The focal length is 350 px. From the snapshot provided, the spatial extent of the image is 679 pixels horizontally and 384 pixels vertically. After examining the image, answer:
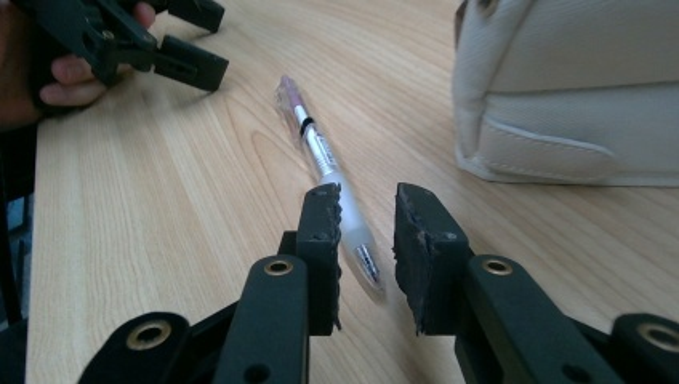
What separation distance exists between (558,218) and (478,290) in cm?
8.1

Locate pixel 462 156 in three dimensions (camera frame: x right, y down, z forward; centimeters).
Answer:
(5.1, -1.5, 14.4)

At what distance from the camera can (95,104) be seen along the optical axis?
0.260 meters

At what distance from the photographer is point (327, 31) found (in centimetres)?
25.6

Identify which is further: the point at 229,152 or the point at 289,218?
the point at 229,152

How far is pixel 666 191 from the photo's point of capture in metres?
0.123

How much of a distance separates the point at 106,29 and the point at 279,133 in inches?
4.13

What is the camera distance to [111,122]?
239 mm

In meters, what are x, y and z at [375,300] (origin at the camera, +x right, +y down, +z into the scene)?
(0.013, 0.038, 0.121)

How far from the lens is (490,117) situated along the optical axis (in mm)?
115

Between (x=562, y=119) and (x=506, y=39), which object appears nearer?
(x=506, y=39)

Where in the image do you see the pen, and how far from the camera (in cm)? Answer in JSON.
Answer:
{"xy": [321, 151], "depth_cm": 16.5}

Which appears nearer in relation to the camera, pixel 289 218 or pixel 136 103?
pixel 289 218

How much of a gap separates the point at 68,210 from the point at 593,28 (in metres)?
0.237

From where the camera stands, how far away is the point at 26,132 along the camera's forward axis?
10.45 inches

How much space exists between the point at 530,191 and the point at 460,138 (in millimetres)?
35

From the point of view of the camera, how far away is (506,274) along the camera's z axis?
0.067 meters

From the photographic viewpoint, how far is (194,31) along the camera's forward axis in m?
0.307
